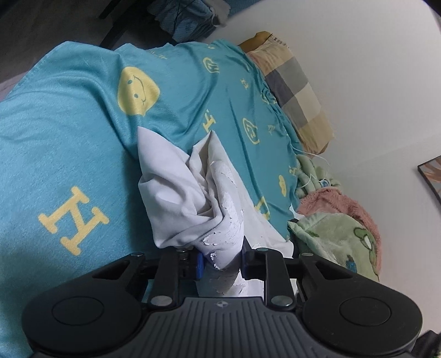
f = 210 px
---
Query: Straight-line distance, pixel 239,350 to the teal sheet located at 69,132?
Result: 210 mm
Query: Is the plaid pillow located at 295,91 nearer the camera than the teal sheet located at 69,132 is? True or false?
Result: false
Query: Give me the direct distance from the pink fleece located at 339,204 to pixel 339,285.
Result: 765 mm
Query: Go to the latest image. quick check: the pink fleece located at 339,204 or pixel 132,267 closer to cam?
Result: pixel 132,267
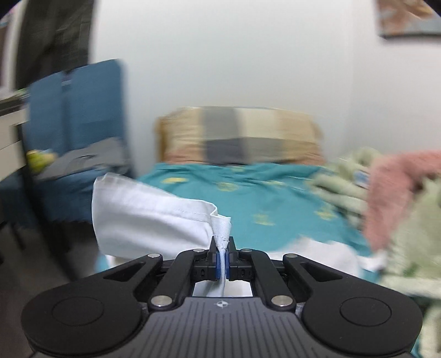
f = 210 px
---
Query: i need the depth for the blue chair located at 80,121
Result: 919 mm
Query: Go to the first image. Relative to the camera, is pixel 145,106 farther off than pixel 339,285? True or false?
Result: true
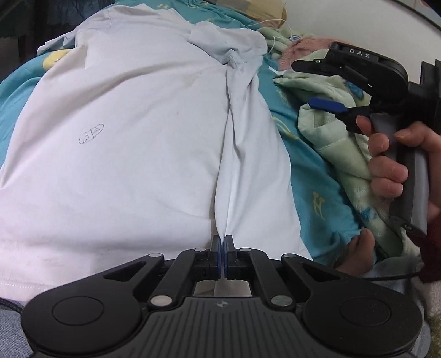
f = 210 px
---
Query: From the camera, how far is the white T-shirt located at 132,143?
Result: 189 mm
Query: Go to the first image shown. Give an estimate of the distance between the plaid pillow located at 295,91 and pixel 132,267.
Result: 1120 mm
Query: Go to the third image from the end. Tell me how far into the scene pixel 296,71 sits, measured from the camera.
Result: 933 mm
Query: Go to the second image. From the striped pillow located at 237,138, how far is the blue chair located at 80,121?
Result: 888 mm
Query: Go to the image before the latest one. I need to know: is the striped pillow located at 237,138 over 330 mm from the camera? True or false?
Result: true
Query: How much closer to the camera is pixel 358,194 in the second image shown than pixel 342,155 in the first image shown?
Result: 846 mm
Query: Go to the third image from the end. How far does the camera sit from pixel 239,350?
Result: 41 mm
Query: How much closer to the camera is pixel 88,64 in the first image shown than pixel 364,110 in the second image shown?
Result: 787 mm
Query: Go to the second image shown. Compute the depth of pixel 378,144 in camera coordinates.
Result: 894 mm
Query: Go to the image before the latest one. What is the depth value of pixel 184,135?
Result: 791 mm
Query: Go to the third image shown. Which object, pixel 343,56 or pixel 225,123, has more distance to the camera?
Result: pixel 225,123
